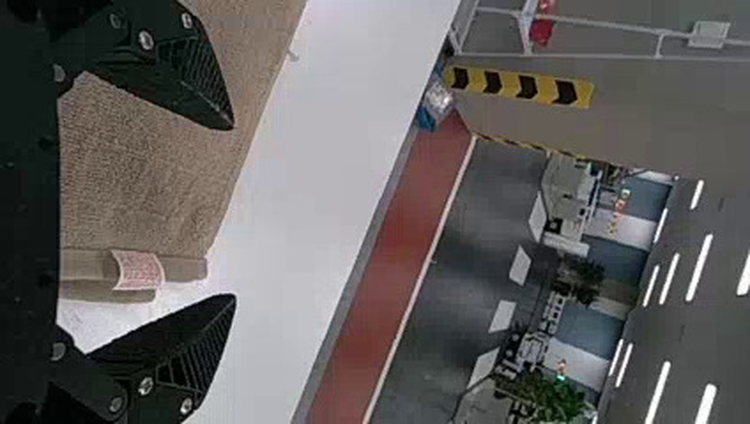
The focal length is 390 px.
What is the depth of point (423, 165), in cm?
237.6
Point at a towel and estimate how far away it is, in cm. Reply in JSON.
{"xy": [160, 166], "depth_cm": 21.6}
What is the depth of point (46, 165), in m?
0.104
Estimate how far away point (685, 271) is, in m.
7.531
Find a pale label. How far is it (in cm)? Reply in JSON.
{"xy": [138, 271], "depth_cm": 20.8}
